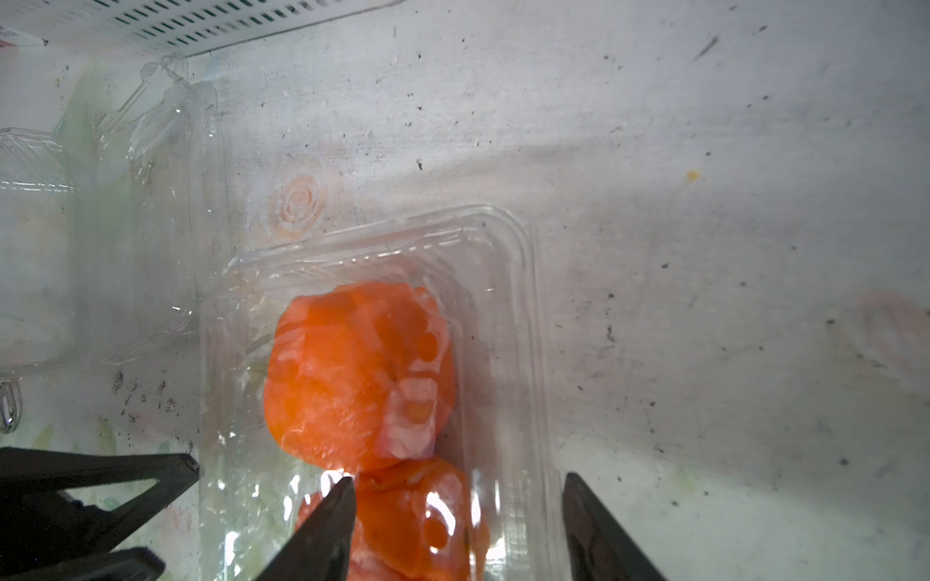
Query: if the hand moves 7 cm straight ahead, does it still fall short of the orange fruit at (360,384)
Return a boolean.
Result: False
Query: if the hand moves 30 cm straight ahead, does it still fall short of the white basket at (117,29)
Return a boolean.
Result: False
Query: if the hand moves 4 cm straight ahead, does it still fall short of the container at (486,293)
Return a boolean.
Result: True
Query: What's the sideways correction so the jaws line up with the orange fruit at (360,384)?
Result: 3.6 cm to the left
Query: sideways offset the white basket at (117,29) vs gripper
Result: 24.3 cm to the left
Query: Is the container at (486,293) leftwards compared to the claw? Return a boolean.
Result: False
